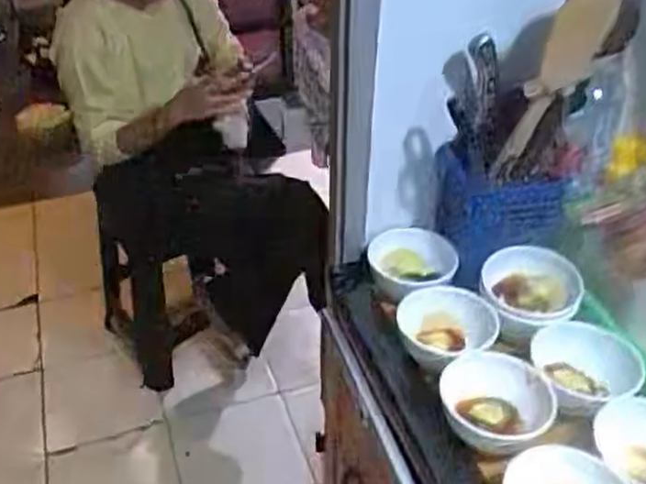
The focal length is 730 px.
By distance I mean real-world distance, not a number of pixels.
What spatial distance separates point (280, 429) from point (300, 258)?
1.308 ft

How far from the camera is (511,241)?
30.72 inches

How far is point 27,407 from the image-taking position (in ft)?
6.004

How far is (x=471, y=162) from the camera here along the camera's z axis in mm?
771

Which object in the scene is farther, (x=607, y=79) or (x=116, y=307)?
(x=116, y=307)

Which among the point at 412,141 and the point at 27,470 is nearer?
the point at 412,141

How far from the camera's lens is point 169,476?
1669 millimetres

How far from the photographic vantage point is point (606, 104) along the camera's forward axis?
2.414ft

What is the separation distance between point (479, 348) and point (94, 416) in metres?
1.485

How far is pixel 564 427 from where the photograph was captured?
670 mm

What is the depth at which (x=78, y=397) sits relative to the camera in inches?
75.79

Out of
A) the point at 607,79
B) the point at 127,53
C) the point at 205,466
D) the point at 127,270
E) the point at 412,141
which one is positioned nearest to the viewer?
the point at 607,79

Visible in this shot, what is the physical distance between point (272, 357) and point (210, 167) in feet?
2.110

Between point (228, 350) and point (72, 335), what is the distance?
1.455 feet

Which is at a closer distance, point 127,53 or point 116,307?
point 127,53

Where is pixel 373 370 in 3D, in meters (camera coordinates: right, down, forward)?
(0.050, 0.129, 0.742)

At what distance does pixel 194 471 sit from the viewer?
165.1 cm

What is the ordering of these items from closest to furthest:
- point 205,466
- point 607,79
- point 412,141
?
point 607,79, point 412,141, point 205,466

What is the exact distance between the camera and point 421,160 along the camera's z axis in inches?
32.47

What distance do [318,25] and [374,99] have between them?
403 millimetres

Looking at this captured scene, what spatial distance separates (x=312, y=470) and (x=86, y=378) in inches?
28.75

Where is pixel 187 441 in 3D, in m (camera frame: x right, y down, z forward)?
(-0.316, 0.463, 1.692)

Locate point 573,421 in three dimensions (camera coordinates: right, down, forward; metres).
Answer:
(0.219, 0.157, 0.663)
